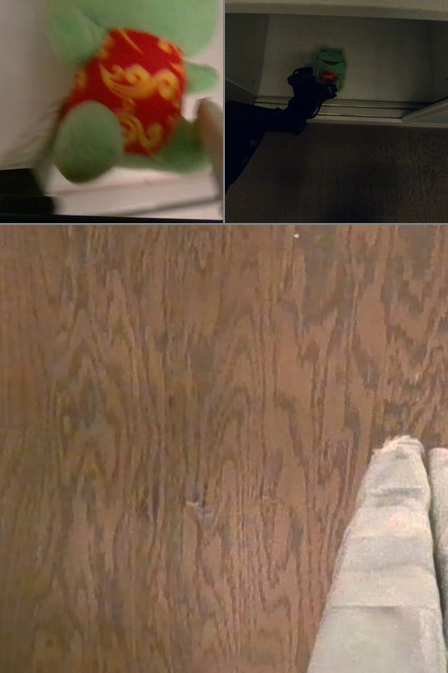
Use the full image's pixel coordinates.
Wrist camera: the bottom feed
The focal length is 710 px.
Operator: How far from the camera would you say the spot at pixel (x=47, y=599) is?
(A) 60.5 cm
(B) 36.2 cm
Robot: (A) 60.5 cm
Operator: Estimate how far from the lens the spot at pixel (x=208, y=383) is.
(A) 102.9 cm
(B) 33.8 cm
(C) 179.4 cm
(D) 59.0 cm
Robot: (D) 59.0 cm
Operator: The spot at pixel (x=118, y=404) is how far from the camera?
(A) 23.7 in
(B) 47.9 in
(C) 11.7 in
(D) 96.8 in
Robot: (A) 23.7 in
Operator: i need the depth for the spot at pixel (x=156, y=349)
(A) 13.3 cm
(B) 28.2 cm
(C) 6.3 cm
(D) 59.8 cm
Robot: (D) 59.8 cm
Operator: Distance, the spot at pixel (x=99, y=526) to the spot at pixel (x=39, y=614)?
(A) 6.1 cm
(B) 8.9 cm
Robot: (B) 8.9 cm
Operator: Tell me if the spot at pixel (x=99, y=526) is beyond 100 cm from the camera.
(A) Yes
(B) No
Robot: (B) No
